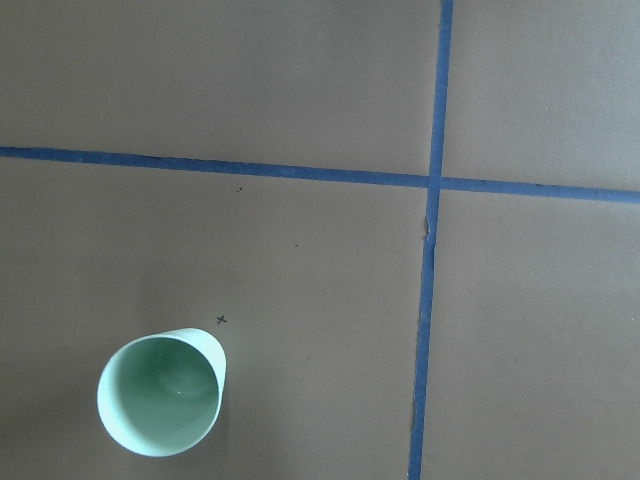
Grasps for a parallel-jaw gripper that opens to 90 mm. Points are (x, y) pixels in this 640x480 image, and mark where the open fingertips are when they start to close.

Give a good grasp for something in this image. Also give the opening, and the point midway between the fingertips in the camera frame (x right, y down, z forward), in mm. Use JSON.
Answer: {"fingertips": [[123, 337], [219, 428]], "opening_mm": 90, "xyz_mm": [-102, 99, 315]}

